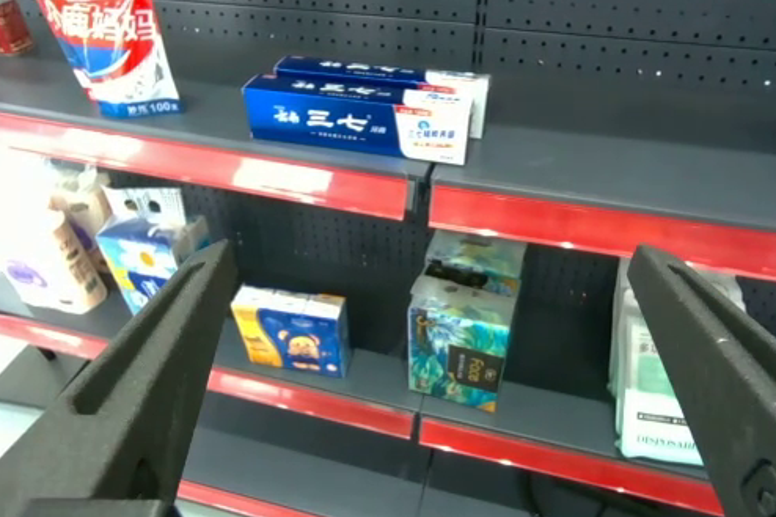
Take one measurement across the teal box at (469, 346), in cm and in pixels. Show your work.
Physical size: about 12.9 cm
Edges: (409, 331), (505, 355)
Size in the image = sqrt((505 - 409)^2 + (355 - 331)^2) = 99 px
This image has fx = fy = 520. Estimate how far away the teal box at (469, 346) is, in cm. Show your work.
Depth = focal length * physical size / size in the image = 520 * 12.9 / 99 = 67.8 cm
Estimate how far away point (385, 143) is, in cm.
51.3
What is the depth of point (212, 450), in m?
1.095
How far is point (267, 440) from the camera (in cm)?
111.5
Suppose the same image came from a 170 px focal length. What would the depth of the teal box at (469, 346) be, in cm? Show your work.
Depth = focal length * physical size / size in the image = 170 * 12.9 / 99 = 22.2 cm
